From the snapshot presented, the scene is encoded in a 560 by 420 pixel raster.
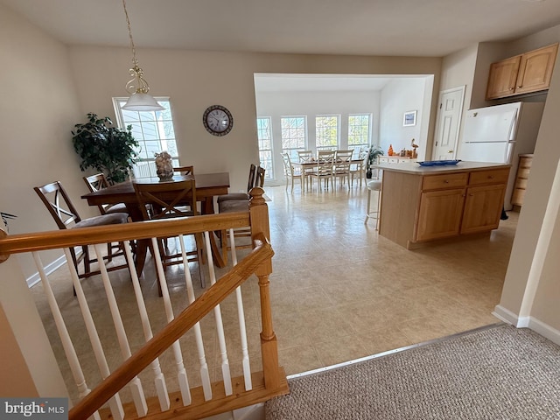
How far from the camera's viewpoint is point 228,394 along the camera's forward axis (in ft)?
3.74

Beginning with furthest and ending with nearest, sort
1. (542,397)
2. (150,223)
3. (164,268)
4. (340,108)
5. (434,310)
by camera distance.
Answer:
1. (340,108)
2. (164,268)
3. (434,310)
4. (542,397)
5. (150,223)

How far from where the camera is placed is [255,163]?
4.40 m

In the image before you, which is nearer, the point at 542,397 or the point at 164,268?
the point at 542,397

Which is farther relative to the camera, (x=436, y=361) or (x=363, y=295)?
(x=363, y=295)

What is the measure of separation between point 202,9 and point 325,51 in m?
2.14

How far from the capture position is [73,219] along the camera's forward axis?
2395 mm

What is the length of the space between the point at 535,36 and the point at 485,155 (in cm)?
184

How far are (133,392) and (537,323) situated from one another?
2243mm

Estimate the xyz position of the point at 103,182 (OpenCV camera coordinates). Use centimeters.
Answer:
(-211, -33, 293)

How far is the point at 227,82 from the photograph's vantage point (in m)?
3.95

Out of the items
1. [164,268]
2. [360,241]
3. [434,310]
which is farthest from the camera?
[360,241]

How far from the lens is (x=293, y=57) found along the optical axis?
4.10 meters

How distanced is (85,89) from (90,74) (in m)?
0.22

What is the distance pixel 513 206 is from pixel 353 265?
333cm

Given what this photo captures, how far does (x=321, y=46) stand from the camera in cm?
383

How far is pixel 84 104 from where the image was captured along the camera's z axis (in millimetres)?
3527

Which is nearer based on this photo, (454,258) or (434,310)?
(434,310)

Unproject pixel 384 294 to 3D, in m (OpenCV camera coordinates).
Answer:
(0.84, 0.68, 1.96)

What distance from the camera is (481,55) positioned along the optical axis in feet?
13.1

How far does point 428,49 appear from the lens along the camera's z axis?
4172mm

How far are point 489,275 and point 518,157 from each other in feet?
8.27

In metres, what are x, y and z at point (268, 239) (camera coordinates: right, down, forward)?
(-0.05, 0.12, 1.02)
